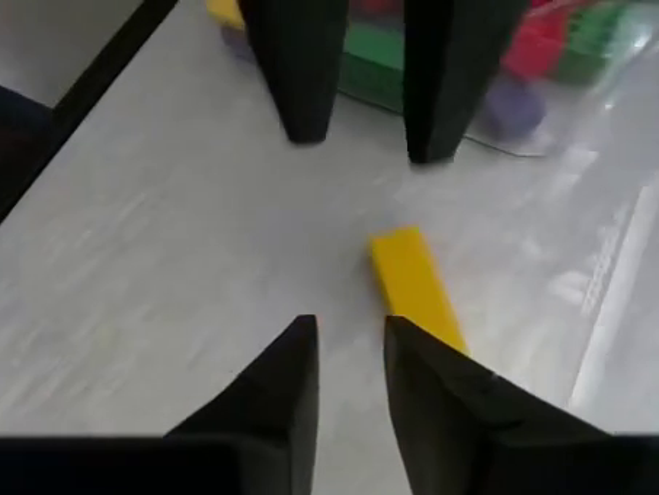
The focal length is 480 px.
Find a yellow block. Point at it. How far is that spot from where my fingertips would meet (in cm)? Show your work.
Where the fingertips would meet: pixel (348, 341), depth ≈ 10.9 cm
Yellow block: pixel (405, 264), depth ≈ 21.8 cm
Ahead = object depth - fingertip depth = 21.8 - 10.9 = 10.9 cm
Right of the fingertips ≈ 3.6 cm
Down from the fingertips ≈ -1.7 cm
Distance = √(ahead² + right² + down²) = √(10.9² + 3.6² + (-1.7)²) = 11.6 cm
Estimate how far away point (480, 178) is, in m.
0.242
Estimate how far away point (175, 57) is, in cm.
29.7
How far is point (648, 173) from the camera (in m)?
0.231
